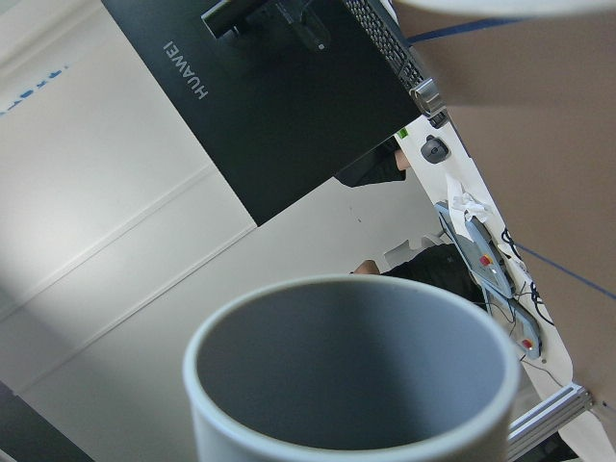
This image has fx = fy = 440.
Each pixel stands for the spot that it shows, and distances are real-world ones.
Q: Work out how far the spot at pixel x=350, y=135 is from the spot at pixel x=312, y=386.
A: Around 58.7 cm.
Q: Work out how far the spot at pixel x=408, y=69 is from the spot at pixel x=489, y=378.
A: Around 76.0 cm.
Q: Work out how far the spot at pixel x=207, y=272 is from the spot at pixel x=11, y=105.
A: Around 138.1 cm.
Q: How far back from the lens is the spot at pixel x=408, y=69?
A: Around 79.3 cm.
